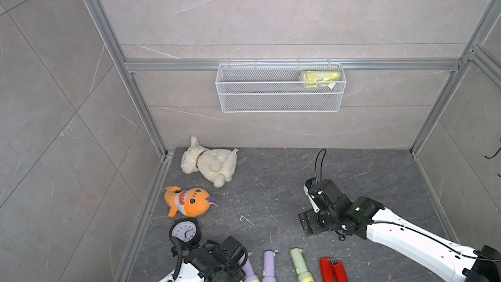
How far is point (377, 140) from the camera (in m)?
1.218
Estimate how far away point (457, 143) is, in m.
1.010
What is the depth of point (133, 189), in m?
1.034
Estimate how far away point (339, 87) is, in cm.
90.9
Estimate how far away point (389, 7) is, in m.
0.815
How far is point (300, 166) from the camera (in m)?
1.182
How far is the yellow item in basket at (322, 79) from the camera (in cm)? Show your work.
Real span ≈ 10.9 cm
Edges: (305, 79), (338, 79)
Span in pixels = 338 − 305 = 33 px
Focal length ≈ 260 px
Depth = focal length × real span / span in pixels = 260 × 10.9 / 33 = 85.9 cm
